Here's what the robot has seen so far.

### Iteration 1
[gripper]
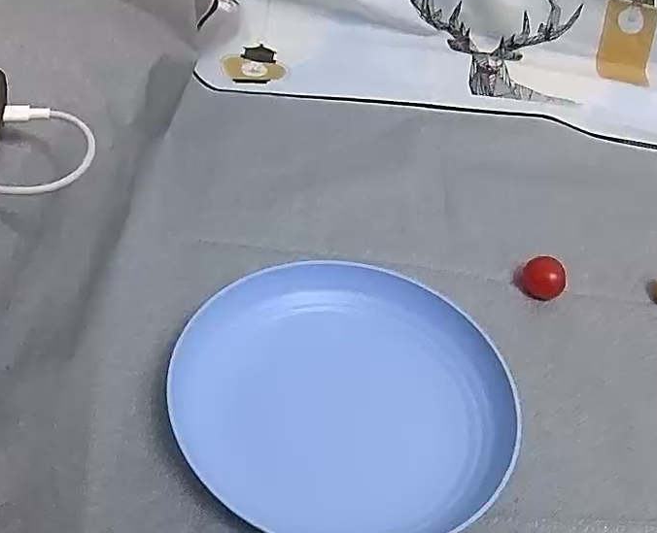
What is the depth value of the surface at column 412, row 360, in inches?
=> Roughly 16.7 inches

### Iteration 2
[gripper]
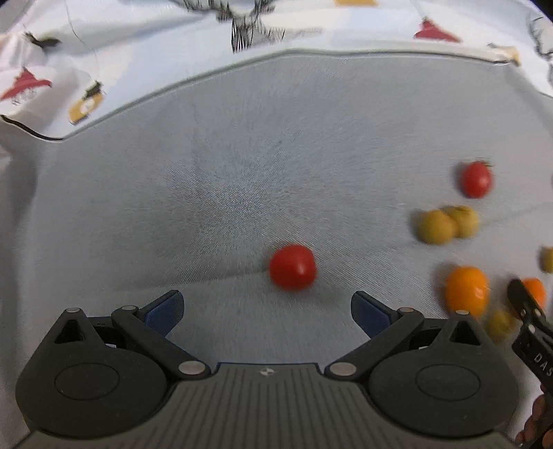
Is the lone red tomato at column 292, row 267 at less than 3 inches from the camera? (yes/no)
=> No

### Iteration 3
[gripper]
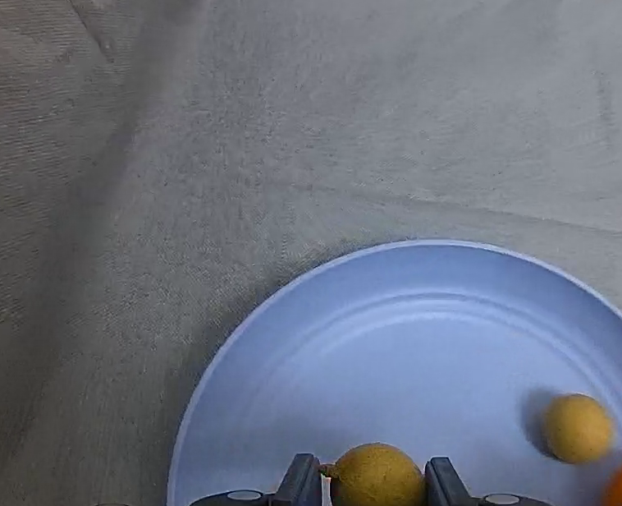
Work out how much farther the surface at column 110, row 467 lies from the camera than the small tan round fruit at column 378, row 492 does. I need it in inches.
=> Roughly 3.0 inches
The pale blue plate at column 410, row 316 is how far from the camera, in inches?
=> Roughly 8.9 inches
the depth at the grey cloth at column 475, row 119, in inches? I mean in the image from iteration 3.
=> Roughly 11.3 inches
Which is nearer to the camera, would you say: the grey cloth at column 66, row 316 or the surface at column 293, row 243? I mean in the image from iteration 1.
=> The grey cloth at column 66, row 316
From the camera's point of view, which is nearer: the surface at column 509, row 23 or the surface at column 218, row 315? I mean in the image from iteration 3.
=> The surface at column 218, row 315
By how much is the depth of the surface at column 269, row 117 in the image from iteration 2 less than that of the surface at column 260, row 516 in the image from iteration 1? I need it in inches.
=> 5.5 inches
